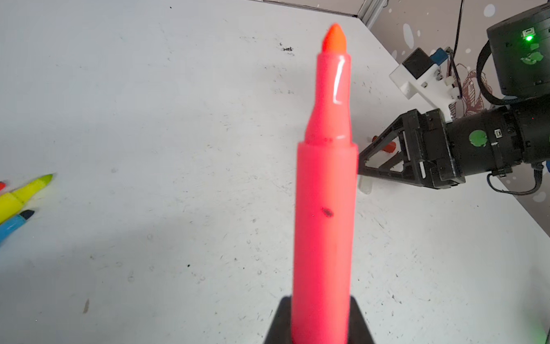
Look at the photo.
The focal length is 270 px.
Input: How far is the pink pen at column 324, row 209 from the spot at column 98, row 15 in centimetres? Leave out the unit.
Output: 44.0
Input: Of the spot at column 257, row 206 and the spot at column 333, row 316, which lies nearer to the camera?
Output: spot at column 333, row 316
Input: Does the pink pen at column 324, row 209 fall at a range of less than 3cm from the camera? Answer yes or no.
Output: No
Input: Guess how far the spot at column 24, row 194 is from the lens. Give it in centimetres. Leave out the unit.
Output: 23.8
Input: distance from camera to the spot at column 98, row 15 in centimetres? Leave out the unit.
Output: 37.8
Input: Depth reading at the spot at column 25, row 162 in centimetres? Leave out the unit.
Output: 25.9
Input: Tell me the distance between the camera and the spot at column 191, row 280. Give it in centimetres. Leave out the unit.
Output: 25.0
